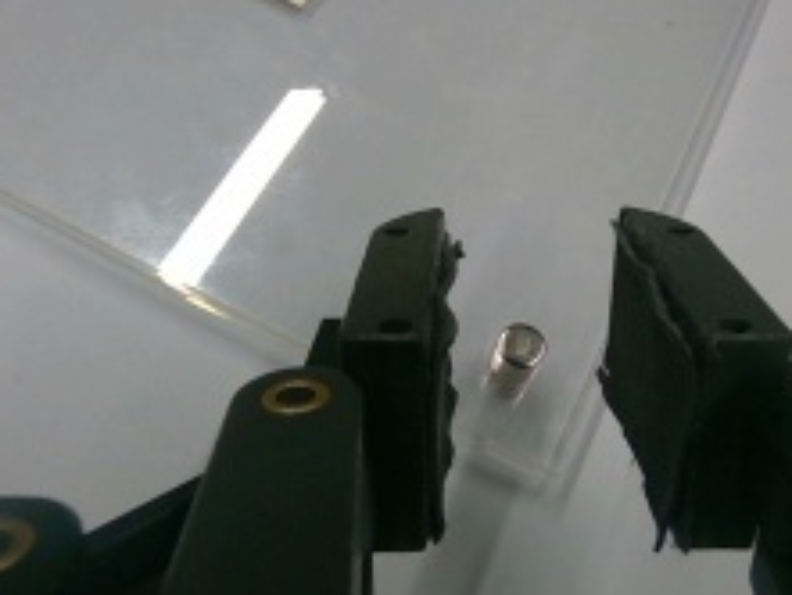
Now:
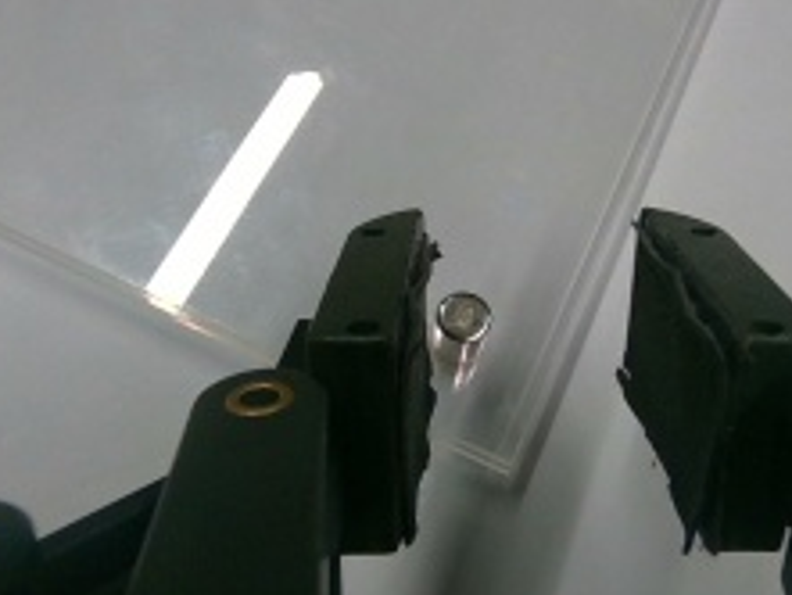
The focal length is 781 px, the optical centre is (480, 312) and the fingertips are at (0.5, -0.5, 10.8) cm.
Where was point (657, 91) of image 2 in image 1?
[684, 145]
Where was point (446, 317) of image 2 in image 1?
[506, 345]
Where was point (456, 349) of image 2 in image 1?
[517, 374]
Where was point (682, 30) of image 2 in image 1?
[708, 94]
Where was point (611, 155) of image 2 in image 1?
[641, 199]
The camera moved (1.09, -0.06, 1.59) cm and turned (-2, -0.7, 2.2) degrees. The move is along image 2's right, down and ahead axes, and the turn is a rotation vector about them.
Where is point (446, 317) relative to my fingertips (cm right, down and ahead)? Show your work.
In image 1: (506, 345)
Lens distortion: small
Corrected for the turn = (506, 345) rotated by (2, 0.7, -2.2) degrees = (516, 317)
Parallax in x = 516 - 446 = 70 px
Pixels from centre = 516 - 480 = 36 px
Depth = (focal length * move right - pixels from centre * move ahead) / parallax = (781 * 1.09 - 36 * 1.59) / 70 = (851.29 - 57.24) / 70 = 794.05 / 70 = 11.3 cm
Right of the camera = (x - centre x) * depth / focal length = (446 - 480) * 11.3 / 781 = -0.5 cm
Down from the camera = (y - centre y) * depth / focal length = (317 - 312) * 11.3 / 781 = 0.1 cm
From the fingertips = (right, down, depth) - fingertips = (-0.5, 0.1, 11.3) - (0.5, -0.5, 10.8) = (-1.0, 0.6, 0.5) cm
Would the fingertips close on that exact spot? yes
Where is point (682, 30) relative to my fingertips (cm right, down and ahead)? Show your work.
In image 1: (708, 94)
Lens distortion: small
Corrected for the turn = (708, 94) rotated by (2, 0.7, -2.2) degrees = (712, 55)
Parallax in x = 712 - 682 = 30 px
Pixels from centre = 712 - 480 = 232 px
Depth = (focal length * move right - pixels from centre * move ahead) / parallax = (781 * 1.09 - 232 * 1.59) / 30 = (851.29 - 368.88) / 30 = 482.41 / 30 = 16.1 cm
Right of the camera = (x - centre x) * depth / focal length = (682 - 480) * 16.1 / 781 = 4.2 cm
Down from the camera = (y - centre y) * depth / focal length = (30 - 312) * 16.1 / 781 = -5.8 cm
From the fingertips = (right, down, depth) - fingertips = (4.2, -5.8, 16.1) - (0.5, -0.5, 10.8) = (3.7, -5.3, 5.3) cm
Would the fingertips close on that exact spot? no
